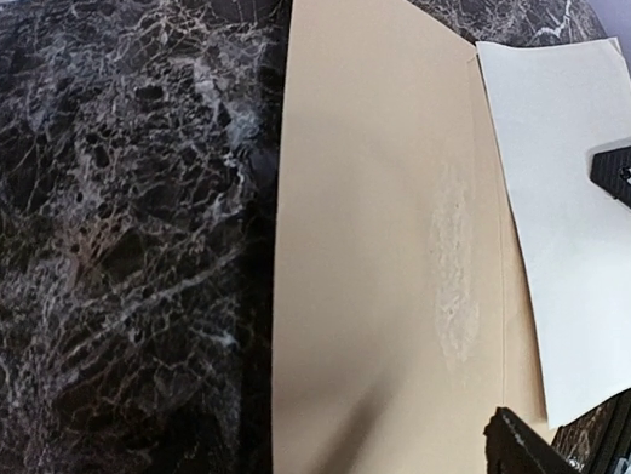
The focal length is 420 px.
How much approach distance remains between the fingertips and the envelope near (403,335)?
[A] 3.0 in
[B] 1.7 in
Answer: B
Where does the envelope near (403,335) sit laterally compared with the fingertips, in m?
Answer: 0.016 m to the right
